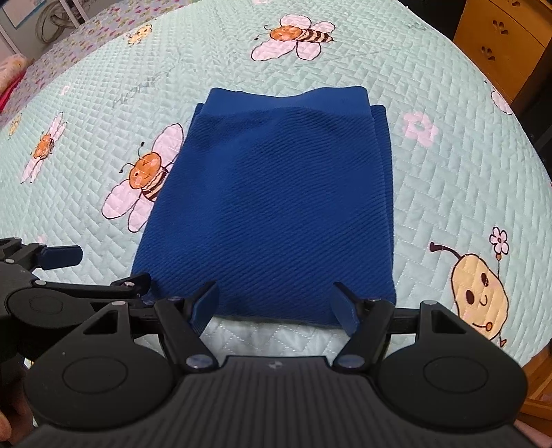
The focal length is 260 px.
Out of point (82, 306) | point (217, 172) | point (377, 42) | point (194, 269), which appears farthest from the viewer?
point (377, 42)

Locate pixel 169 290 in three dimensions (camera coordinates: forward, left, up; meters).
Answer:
(0.195, 0.089, -0.054)

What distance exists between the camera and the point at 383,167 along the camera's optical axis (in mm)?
241

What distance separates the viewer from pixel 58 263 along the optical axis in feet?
0.521

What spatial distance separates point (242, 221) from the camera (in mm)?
210

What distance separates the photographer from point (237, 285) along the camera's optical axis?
0.193 m

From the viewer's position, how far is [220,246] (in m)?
0.202

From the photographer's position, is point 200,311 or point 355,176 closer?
point 200,311

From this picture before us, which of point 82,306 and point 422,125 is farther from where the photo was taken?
point 422,125

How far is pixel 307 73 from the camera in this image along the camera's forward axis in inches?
12.23

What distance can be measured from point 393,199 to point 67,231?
1.368 feet

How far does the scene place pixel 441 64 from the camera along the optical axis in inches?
11.57

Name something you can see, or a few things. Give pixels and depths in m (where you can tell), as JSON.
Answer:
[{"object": "wooden drawer cabinet", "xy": [500, 38]}, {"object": "dark blue ribbed garment", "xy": [276, 207], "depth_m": 0.213}, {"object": "mint quilted bedspread", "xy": [449, 165], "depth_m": 0.241}]

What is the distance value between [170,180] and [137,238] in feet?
0.252

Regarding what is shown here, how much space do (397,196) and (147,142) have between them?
0.316 m

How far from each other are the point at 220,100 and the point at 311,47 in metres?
0.188

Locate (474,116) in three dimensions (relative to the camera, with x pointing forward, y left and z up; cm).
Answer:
(25.5, -27.4, 15.1)

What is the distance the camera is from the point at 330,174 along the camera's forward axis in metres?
0.224
